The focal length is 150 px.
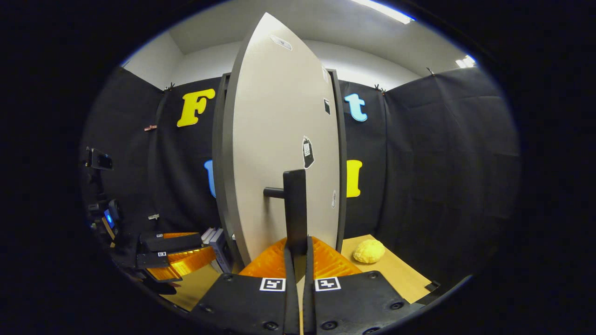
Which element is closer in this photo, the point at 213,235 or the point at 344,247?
the point at 213,235

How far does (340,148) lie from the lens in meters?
0.398

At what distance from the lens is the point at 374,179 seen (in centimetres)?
113.5

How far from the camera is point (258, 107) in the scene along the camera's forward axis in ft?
0.441

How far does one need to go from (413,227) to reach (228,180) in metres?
1.253

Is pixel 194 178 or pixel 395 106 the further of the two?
pixel 395 106

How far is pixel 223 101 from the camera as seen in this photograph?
1.288ft

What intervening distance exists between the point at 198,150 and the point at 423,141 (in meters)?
1.566

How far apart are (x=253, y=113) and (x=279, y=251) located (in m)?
0.148

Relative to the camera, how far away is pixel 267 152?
0.148 metres

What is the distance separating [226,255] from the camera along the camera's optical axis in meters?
0.537

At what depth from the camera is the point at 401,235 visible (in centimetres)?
91.1

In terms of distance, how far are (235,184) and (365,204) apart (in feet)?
4.064

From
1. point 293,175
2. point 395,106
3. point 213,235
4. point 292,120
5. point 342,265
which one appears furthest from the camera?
point 395,106

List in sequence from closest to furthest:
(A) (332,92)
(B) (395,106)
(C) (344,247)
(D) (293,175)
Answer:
(D) (293,175)
(A) (332,92)
(C) (344,247)
(B) (395,106)

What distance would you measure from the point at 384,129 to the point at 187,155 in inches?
62.81

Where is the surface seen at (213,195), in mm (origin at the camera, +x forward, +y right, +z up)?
(863, -568, -182)

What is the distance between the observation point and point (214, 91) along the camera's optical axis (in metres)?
0.798

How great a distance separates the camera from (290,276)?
7.2cm

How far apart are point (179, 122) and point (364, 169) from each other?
1.489m

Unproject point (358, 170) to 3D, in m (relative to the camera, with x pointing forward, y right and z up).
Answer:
(1.102, 0.468, 0.005)

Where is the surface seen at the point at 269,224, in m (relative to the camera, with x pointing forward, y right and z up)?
(0.147, -0.031, -0.065)
